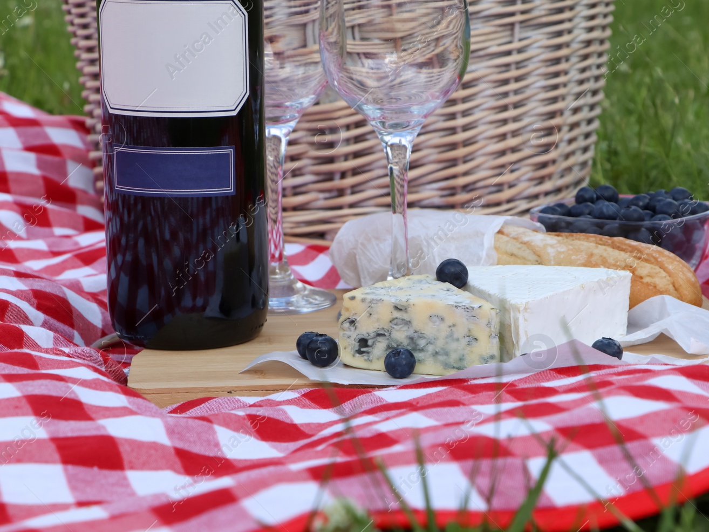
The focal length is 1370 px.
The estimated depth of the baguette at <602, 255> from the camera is 74.6 cm.
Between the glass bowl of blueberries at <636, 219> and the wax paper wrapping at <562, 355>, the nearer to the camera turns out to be the wax paper wrapping.
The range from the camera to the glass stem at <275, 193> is 77.2 cm.
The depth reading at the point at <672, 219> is 78.0 cm.
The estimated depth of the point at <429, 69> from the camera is 68.6 cm.
